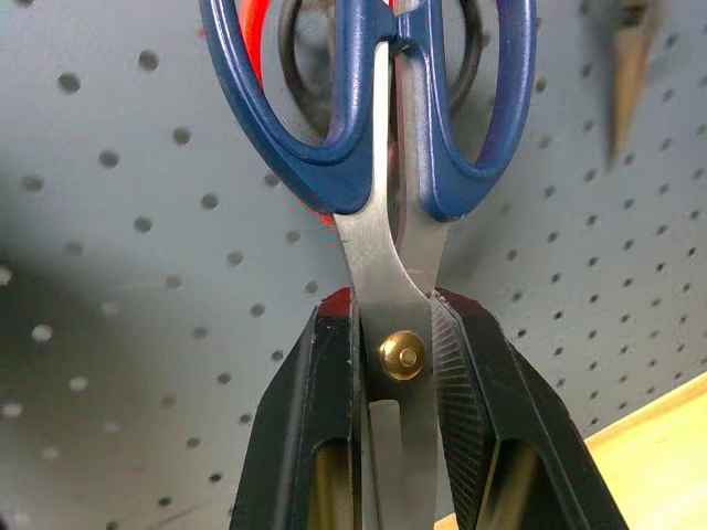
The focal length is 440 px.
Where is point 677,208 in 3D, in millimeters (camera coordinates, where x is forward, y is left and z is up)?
(243, -185, 33)

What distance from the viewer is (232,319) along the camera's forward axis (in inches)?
7.30

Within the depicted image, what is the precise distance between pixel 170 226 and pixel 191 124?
39 mm

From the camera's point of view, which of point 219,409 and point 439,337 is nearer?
point 439,337

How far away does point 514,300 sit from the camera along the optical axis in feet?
0.754

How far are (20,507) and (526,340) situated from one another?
0.843 ft

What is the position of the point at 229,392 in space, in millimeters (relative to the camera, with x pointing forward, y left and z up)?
(198, 56, -58)

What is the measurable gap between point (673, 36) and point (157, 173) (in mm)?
235

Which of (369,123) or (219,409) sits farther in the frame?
(219,409)

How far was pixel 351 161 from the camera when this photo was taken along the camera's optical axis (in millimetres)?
85

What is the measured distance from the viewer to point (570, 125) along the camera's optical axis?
0.200 m

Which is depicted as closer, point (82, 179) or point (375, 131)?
point (375, 131)

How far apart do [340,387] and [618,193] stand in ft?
0.723

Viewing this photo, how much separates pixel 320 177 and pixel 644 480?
282 millimetres

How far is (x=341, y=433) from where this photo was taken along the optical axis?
0.059 metres

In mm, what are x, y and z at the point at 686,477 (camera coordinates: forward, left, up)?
(245, -191, -122)

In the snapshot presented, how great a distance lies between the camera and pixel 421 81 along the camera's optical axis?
8.8cm

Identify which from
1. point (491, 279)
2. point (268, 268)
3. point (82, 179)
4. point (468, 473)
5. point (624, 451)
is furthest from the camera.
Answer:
point (624, 451)

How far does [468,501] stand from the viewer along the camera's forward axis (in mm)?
69

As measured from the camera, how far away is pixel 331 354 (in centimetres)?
7.2

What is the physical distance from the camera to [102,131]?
0.483 ft

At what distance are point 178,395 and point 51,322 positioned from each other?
0.059 meters

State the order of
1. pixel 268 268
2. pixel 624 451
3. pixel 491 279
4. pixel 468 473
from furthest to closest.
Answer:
pixel 624 451 > pixel 491 279 > pixel 268 268 > pixel 468 473
